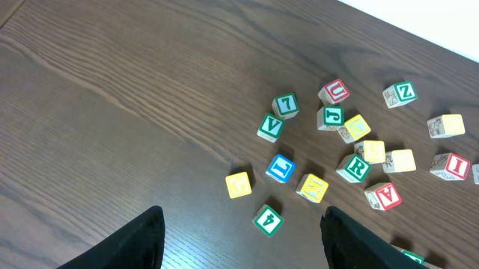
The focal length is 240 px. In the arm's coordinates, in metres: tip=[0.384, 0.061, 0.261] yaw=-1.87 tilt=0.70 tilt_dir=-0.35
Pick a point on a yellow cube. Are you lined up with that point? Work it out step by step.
Yellow cube: pixel (238, 185)
Spot straight below the gripper: (232, 201)
Gap right in the image ~ 0.008 m
Gap up in the image ~ 0.022 m
Image right, in the arm's axes = (cos(yaw), sin(yaw)) = (cos(-1.87), sin(-1.87)) = (-0.295, -0.956)
Image up, in the arm's axes = (-sin(yaw), cos(yaw)) = (0.956, -0.295)
Move = gap right * image right + gap up * image up = 0.008 * (-0.295, -0.956) + 0.022 * (0.956, -0.295) = (0.019, -0.014) m
Target = tip + move = (0.384, 0.061) + (0.019, -0.014) = (0.403, 0.047) m
Length of the move = sqrt(0.019**2 + (-0.014)**2) = 0.024 m
Lined up (within 0.02 m)? 0.024 >= 0.02, so no
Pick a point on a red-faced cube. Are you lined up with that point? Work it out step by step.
Red-faced cube: pixel (382, 193)
Spot straight below the gripper: (232, 201)
Gap right in the image ~ 0.205 m
Gap up in the image ~ 0.013 m
Image right, in the arm's axes = (cos(yaw), sin(yaw)) = (cos(-1.87), sin(-1.87)) = (-0.295, -0.956)
Image up, in the arm's axes = (-sin(yaw), cos(yaw)) = (0.956, -0.295)
Move = gap right * image right + gap up * image up = 0.205 * (-0.295, -0.956) + 0.013 * (0.956, -0.295) = (-0.048, -0.200) m
Target = tip + move = (0.384, 0.061) + (-0.048, -0.200) = (0.336, -0.139) m
Length of the move = sqrt((-0.048)**2 + (-0.200)**2) = 0.206 m
Lined up (within 0.02 m)? 0.206 >= 0.02, so no
